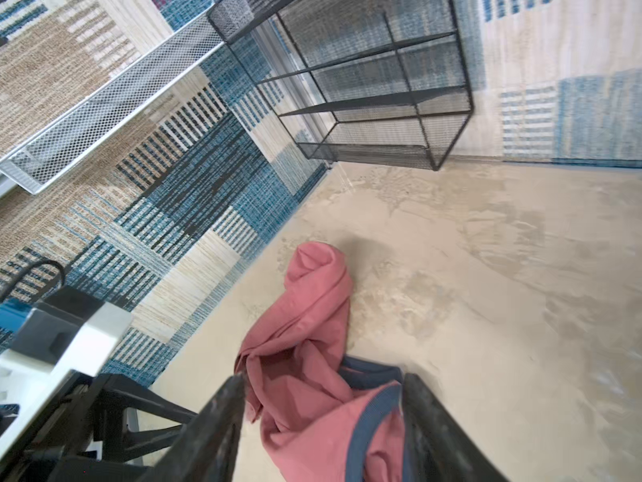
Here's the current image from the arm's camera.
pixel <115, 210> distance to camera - 52.4 cm
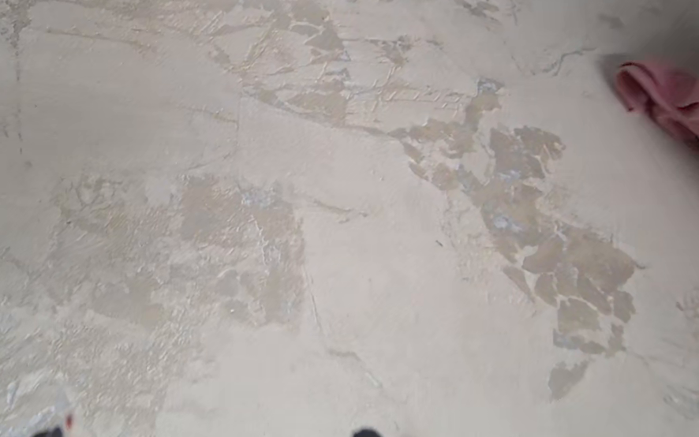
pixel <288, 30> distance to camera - 37.1 cm
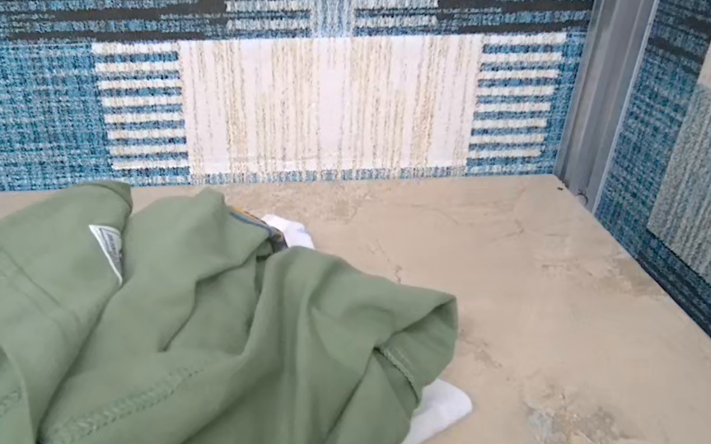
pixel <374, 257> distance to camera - 39.0 cm
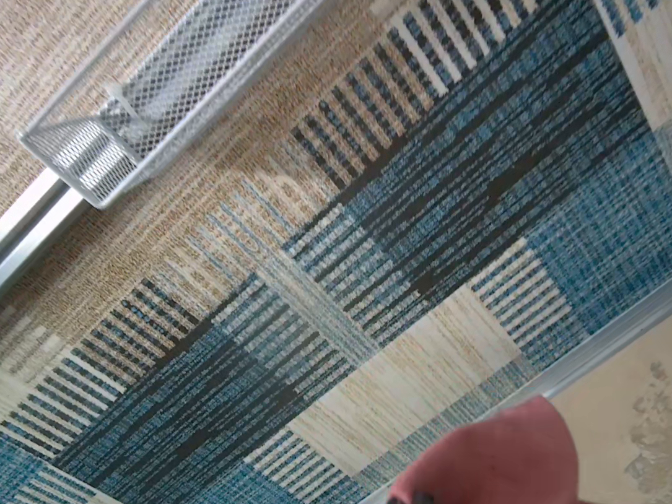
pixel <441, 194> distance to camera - 37.0 cm
